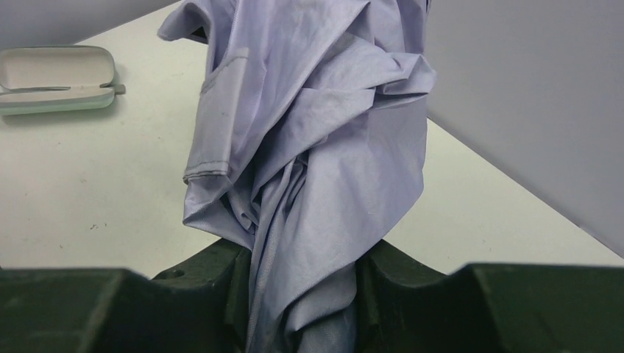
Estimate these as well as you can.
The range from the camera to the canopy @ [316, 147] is 93 mm.
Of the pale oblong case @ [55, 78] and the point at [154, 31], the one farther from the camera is the point at [154, 31].
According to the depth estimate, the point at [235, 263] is 85 mm from the camera.
